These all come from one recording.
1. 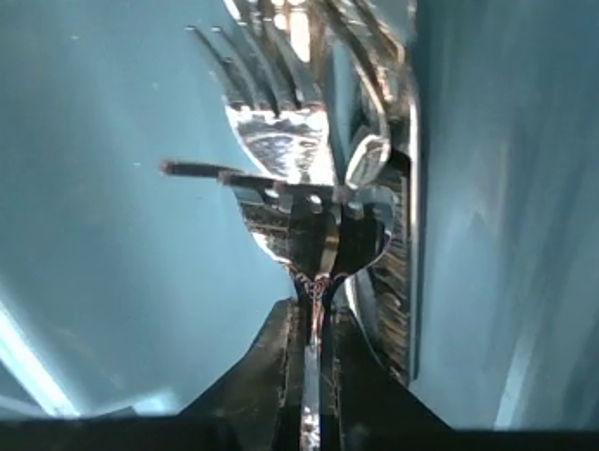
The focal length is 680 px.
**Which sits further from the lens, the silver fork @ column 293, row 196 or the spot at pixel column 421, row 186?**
Looks like the spot at pixel column 421, row 186.

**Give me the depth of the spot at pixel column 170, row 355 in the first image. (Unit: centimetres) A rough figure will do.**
Looks like 21 cm.

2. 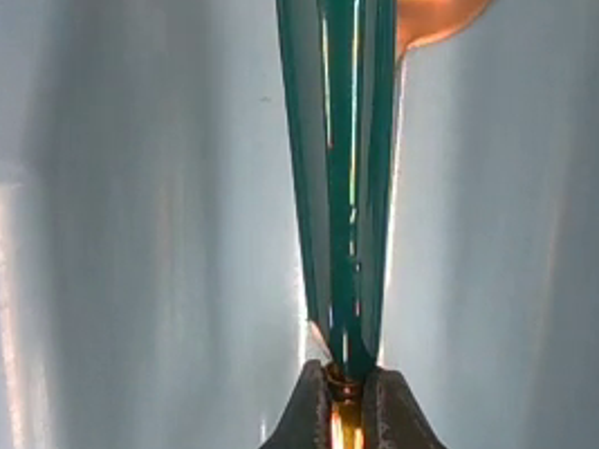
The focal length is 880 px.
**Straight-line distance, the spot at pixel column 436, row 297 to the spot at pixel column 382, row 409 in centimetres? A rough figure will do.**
11 cm

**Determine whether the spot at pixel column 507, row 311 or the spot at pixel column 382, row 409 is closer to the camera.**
The spot at pixel column 382, row 409 is nearer.

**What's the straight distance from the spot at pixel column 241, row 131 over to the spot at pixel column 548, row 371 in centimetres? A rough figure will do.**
My estimate is 10 cm.

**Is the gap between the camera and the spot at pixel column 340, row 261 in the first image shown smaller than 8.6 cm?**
no

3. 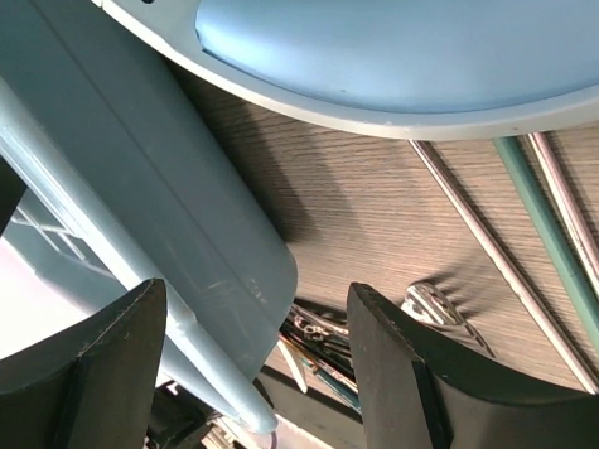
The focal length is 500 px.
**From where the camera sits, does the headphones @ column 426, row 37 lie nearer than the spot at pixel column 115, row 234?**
yes

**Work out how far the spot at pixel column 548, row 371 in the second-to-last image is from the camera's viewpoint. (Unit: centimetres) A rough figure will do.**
About 22 cm.

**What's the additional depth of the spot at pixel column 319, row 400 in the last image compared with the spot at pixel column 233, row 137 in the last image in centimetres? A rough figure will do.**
24 cm behind.

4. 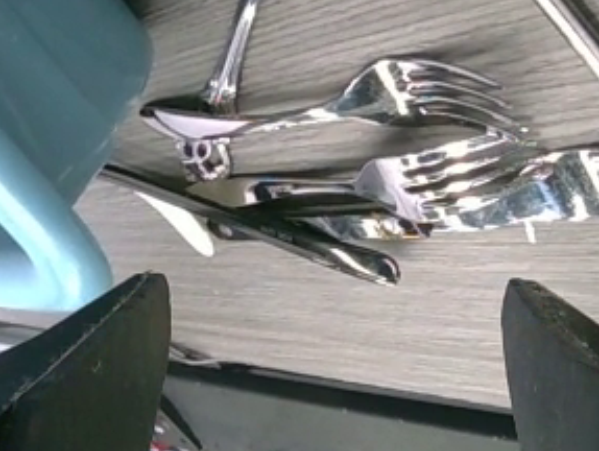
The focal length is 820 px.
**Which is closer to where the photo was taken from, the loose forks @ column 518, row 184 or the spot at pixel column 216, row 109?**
I'd say the loose forks @ column 518, row 184.

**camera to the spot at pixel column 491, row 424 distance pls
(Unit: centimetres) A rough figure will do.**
Around 34 cm.

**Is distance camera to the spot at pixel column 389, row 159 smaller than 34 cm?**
yes

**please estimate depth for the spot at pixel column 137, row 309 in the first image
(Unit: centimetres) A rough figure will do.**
Its depth is about 19 cm.

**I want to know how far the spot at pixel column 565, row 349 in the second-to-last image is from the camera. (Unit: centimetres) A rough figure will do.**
I'd say 19 cm.

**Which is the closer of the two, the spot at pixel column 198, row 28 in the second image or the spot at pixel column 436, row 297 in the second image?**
Closer: the spot at pixel column 198, row 28 in the second image

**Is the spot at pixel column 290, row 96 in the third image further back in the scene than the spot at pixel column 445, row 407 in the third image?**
yes

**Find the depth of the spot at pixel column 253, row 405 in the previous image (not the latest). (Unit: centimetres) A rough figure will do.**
The spot at pixel column 253, row 405 in the previous image (not the latest) sits about 20 cm away.

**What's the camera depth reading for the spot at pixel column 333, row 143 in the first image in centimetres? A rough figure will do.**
Its depth is about 16 cm.

